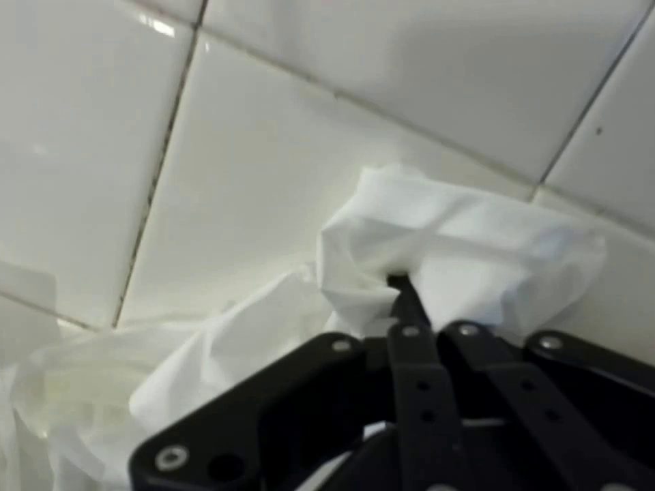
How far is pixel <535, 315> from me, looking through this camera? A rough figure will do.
About 16 centimeters.

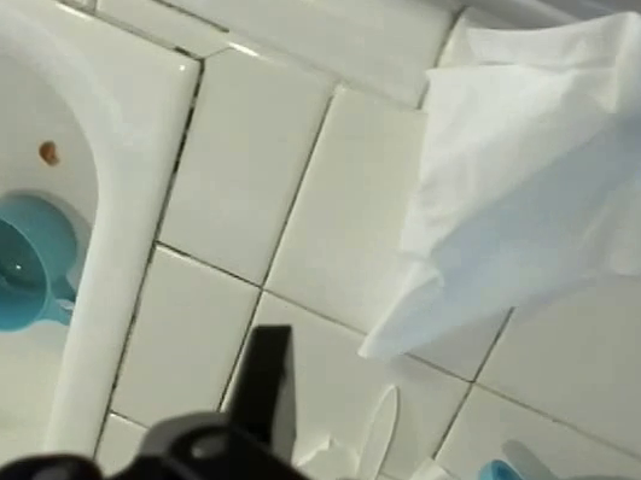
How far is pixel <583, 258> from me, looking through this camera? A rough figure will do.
About 38 centimeters.

